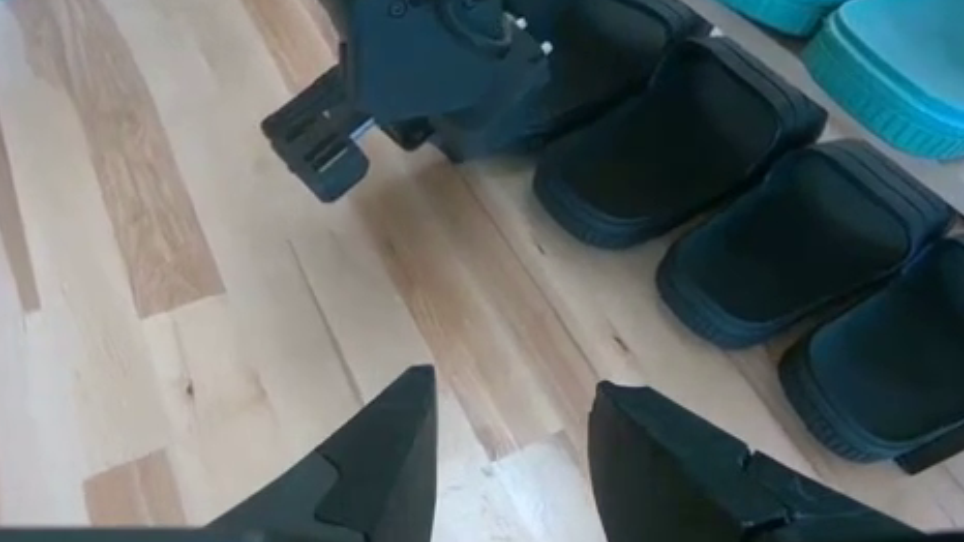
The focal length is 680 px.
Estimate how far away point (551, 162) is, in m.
0.41
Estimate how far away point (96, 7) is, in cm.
49.3
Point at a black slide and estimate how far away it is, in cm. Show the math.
Location: (834, 220)
Edge pixels: (755, 189), (841, 298)
Size in the image = sqrt((841 - 755)^2 + (298 - 189)^2) = 139 px
True size ≈ 8.3 cm
Depth = focal length * true size / size in the image = 680 * 8.3 / 139 = 40.6 cm
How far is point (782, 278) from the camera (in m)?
0.38
